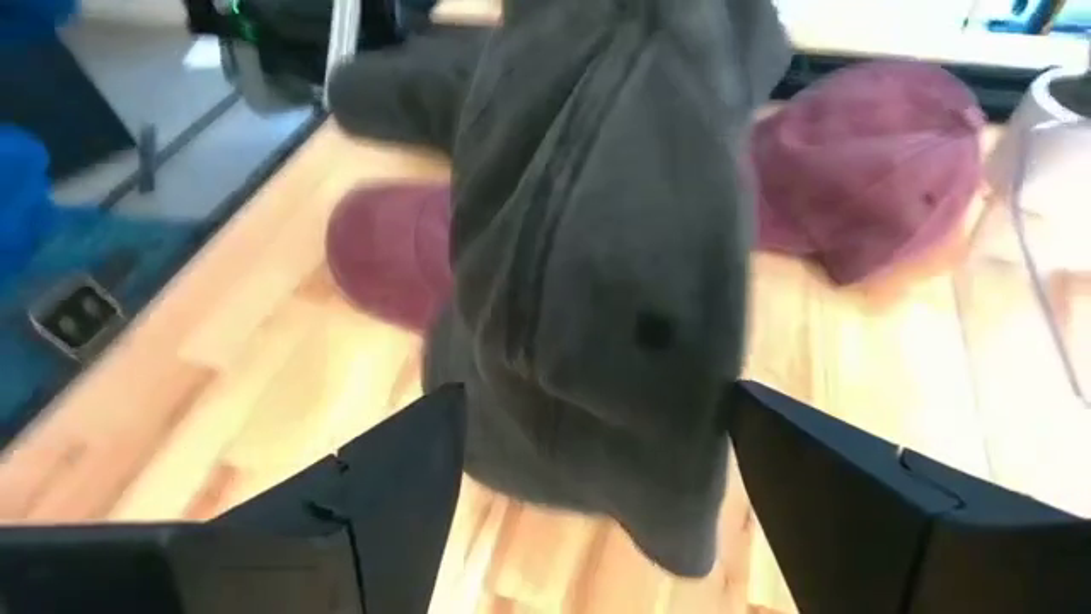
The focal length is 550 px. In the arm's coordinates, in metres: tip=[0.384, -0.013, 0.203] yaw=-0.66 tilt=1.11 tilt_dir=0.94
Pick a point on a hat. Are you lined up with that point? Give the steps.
Hat: pixel (597, 290)
Where the gripper would land if lowered vertically: (606, 466)
Offset right in the image ≈ -0.002 m
Offset up in the image ≈ 0.022 m
Image right, in the arm's axes = (cos(yaw), sin(yaw)) = (cos(-0.66), sin(-0.66)) = (0.790, -0.613)
Image up, in the arm's axes = (-sin(yaw), cos(yaw)) = (0.613, 0.790)
Move = offset right × image right + offset up × image up = -0.002 × (0.790, -0.613) + 0.022 × (0.613, 0.790) = (0.012, 0.019) m
Goal = tip + move = (0.384, -0.013) + (0.012, 0.019) = (0.396, 0.006) m
Distance to move = √(0.012² + 0.019²) = 0.022 m
Lined up (within 0.02 m)? 0.022 ≥ 0.02, so no
